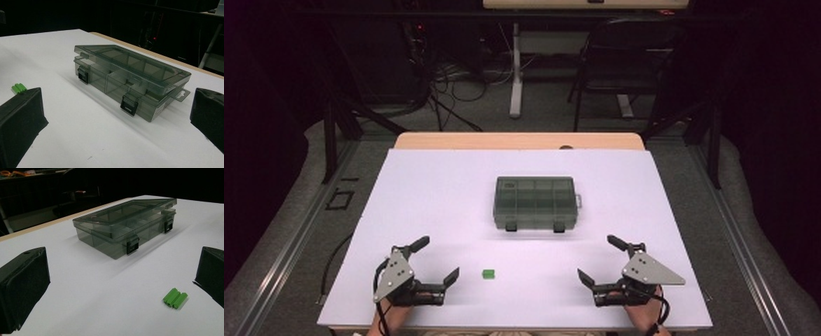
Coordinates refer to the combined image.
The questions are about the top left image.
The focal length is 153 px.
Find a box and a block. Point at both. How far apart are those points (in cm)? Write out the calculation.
Box: at (131, 79), depth ≈ 22.5 cm
Block: at (19, 87), depth ≈ 27.0 cm
Offset across the image ≈ 19.2 cm
Depth offset = 27.0 - 22.5 = 4.5 cm
Straight-line distance = √(offset across the image² + depth offset²) = √(19.2² + 4.5²) = 19.7 cm
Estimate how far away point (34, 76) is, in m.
0.320
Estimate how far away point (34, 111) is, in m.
0.077
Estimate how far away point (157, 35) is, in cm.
191.1
